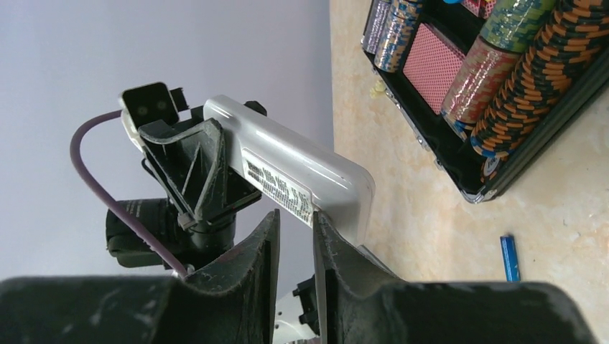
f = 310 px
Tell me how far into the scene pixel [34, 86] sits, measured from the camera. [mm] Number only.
594

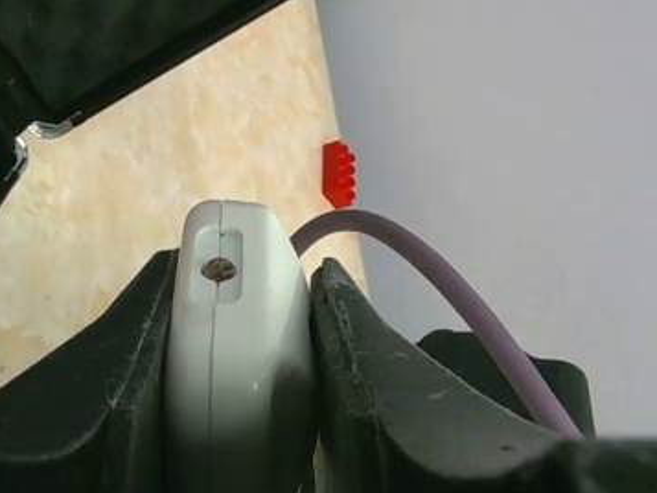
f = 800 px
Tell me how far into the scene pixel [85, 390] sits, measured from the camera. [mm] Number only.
85

